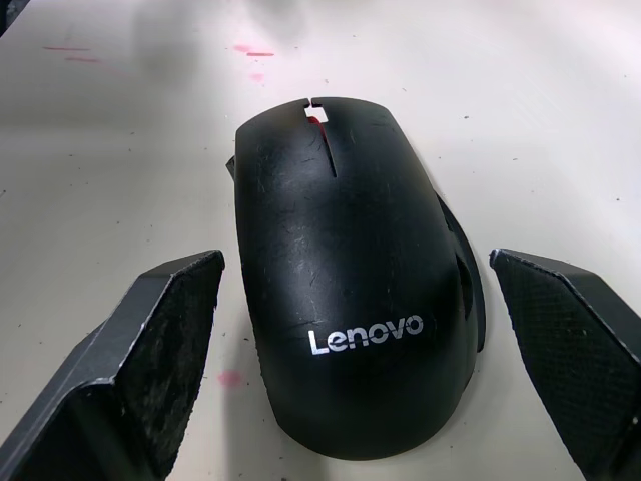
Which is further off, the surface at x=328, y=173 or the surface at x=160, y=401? The surface at x=328, y=173
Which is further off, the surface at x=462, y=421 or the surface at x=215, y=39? The surface at x=215, y=39
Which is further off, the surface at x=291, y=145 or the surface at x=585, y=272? The surface at x=291, y=145
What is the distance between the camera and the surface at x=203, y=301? ~9.0 centimeters
